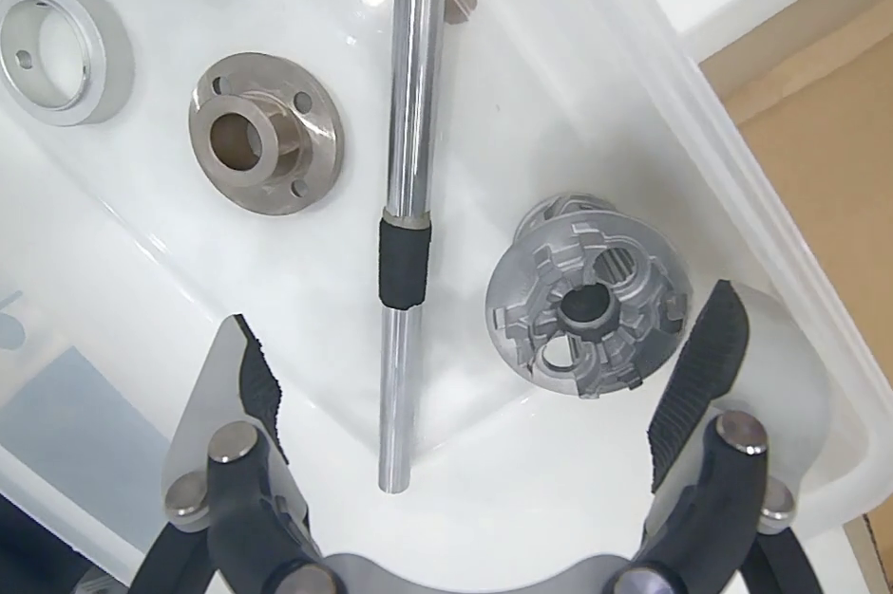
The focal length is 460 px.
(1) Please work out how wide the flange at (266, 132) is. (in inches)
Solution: about 2.0 inches
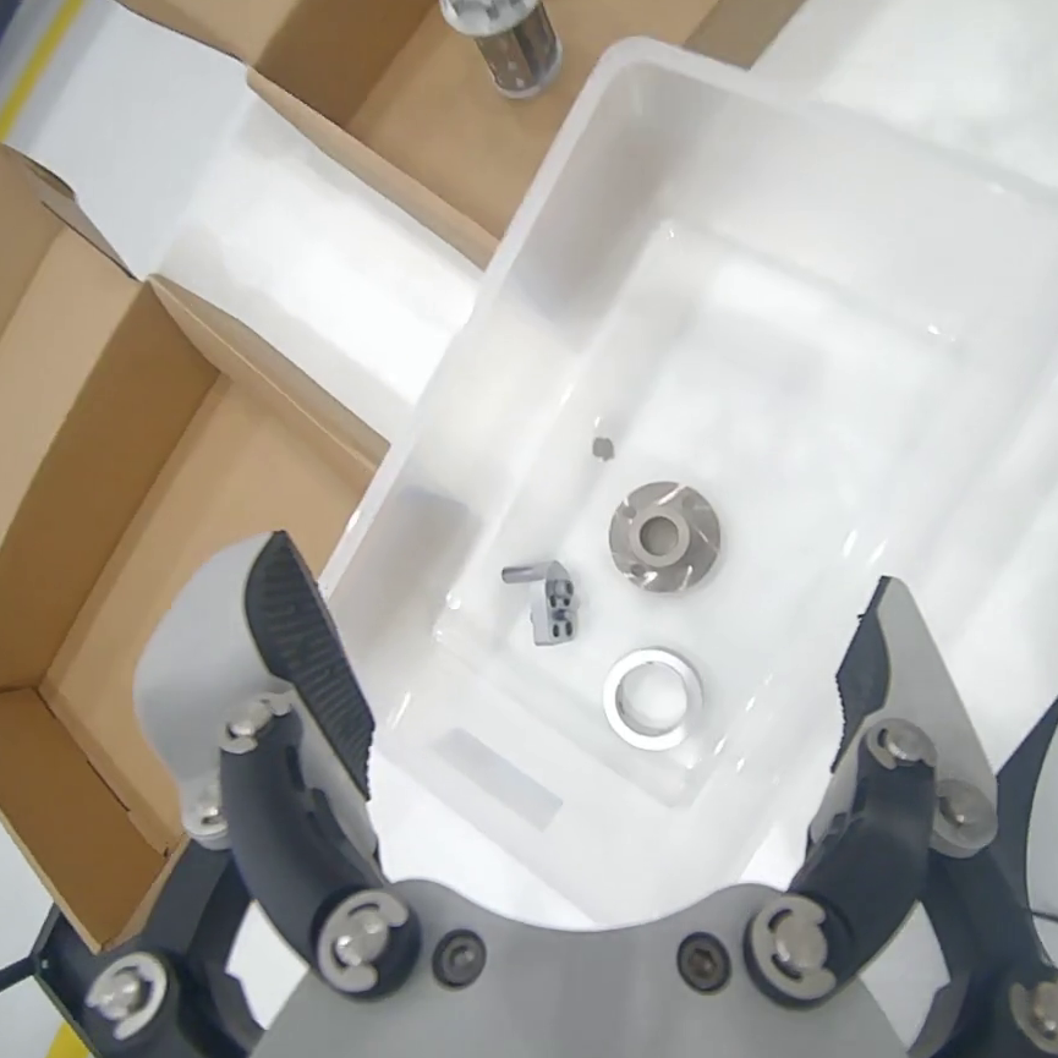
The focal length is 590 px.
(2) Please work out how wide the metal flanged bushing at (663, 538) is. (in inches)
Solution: about 2.1 inches
